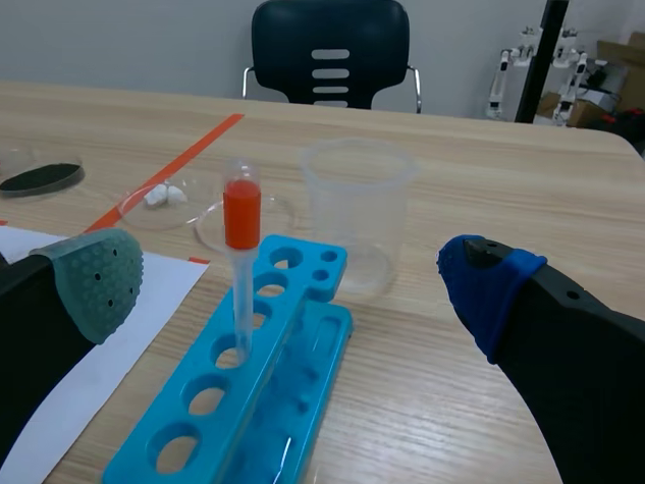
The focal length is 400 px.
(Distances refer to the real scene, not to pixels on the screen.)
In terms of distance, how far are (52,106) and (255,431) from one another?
2.180ft

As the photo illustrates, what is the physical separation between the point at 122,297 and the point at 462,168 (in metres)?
0.423

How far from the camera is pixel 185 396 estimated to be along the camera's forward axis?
0.526 ft

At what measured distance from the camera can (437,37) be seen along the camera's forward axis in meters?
1.478

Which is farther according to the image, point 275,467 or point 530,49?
point 530,49

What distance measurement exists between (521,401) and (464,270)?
171mm

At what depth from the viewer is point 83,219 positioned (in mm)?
384

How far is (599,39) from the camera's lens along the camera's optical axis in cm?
154.3

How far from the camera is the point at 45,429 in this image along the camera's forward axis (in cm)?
22.1

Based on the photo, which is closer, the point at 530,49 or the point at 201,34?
the point at 201,34

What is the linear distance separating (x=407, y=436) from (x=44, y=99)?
2.515 ft

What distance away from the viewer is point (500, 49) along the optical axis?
1.542 metres

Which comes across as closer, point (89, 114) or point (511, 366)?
point (511, 366)

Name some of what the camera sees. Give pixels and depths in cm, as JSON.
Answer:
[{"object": "dropper", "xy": [243, 265], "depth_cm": 13.8}, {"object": "blue rack", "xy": [283, 402], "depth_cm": 21.8}]

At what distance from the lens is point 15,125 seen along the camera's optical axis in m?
0.573

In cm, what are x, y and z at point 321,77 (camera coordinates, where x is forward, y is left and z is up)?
(120.1, 0.3, 49.7)

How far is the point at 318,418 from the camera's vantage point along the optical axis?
213mm

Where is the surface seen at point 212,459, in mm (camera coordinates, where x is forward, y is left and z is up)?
(138, 38, -75)
